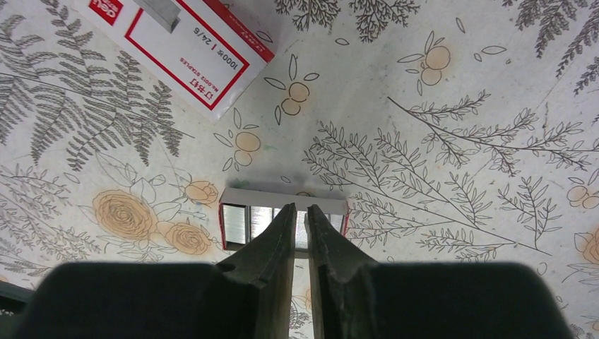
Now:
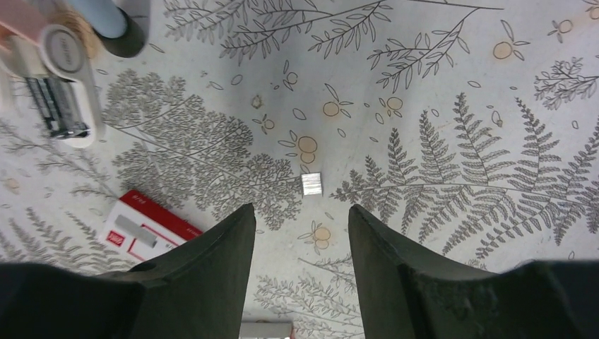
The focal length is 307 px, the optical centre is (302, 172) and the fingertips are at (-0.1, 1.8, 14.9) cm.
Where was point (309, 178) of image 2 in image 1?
out of view
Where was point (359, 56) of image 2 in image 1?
out of view
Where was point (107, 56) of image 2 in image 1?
out of view
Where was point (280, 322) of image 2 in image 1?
[330, 197]
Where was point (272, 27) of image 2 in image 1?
out of view
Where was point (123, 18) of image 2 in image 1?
out of view
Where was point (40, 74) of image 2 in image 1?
out of view
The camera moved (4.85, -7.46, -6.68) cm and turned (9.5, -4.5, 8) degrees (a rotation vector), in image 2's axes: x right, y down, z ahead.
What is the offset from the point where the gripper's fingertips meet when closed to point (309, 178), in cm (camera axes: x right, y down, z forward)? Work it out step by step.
In image 1: out of view, so can't triangulate
Estimated depth: about 18.3 cm
Right of the camera = (x - centre x) * depth / focal length = (309 - 302) * 18.3 / 307 = 0.4 cm
Down from the camera = (y - centre y) * depth / focal length = (178 - 172) * 18.3 / 307 = 0.4 cm
Offset = (right, down, depth) - fingertips = (0.4, 0.4, 18.3) - (-0.1, 1.8, 14.9) = (0.5, -1.4, 3.4) cm
Would the fingertips close on that exact spot? no
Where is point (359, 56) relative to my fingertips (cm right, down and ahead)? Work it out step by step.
In image 1: out of view, so can't triangulate
Estimated depth: about 15.6 cm
Right of the camera = (x - centre x) * depth / focal length = (359 - 302) * 15.6 / 307 = 2.9 cm
Down from the camera = (y - centre y) * depth / focal length = (56 - 172) * 15.6 / 307 = -5.9 cm
Offset = (right, down, depth) - fingertips = (2.9, -5.9, 15.6) - (-0.1, 1.8, 14.9) = (3.0, -7.7, 0.7) cm
Would the fingertips close on that exact spot? no
